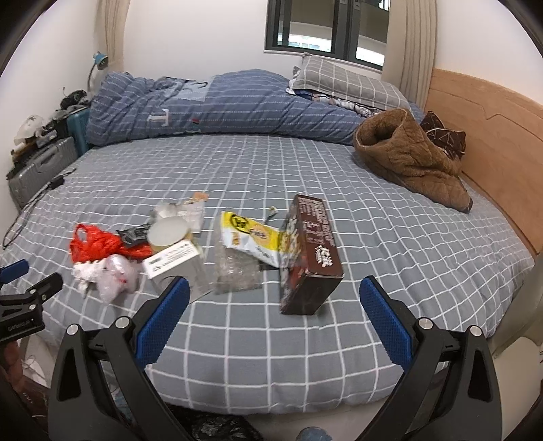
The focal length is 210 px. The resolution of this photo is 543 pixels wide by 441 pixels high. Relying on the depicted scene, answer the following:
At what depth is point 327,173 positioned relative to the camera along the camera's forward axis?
2.035 feet

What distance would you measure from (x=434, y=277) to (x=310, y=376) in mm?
281

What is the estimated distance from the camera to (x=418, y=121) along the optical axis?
867 mm

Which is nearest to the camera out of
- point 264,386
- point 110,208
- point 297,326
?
point 264,386

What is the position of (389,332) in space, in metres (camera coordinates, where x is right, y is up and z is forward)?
(0.048, -0.047, 0.071)

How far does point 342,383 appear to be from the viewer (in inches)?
7.58

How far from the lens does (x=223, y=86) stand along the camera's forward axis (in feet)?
2.592

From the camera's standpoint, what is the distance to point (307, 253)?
21.9cm

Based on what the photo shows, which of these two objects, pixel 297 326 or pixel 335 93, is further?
pixel 335 93

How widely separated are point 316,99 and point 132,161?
0.843 m

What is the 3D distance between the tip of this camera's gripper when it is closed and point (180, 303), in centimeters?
6.2

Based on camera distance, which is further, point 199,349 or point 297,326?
point 297,326

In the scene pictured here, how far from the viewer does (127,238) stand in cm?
29.6

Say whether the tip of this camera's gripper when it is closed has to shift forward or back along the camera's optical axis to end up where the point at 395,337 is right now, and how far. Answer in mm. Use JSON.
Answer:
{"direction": "back", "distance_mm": 65}

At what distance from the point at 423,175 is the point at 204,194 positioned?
2.192 ft

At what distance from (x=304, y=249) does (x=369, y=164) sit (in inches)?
23.22

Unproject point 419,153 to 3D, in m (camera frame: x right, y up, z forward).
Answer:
(0.456, 0.217, 0.524)

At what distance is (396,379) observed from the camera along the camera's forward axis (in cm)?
19.1

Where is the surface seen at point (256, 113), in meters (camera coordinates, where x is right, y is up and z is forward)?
(-0.084, 0.462, 0.810)

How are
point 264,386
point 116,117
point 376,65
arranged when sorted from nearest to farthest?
point 264,386, point 116,117, point 376,65

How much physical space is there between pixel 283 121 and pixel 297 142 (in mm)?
114

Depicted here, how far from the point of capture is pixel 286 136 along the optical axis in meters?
0.915

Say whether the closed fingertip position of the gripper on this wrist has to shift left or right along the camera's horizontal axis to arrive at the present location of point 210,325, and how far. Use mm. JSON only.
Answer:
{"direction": "left", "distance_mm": 82}

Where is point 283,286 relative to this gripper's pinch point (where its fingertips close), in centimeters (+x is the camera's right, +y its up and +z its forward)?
(0.8, -4.9, 13.6)

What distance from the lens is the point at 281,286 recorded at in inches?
10.80

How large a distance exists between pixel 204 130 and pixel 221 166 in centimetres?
38.6

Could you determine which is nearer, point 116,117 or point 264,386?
point 264,386
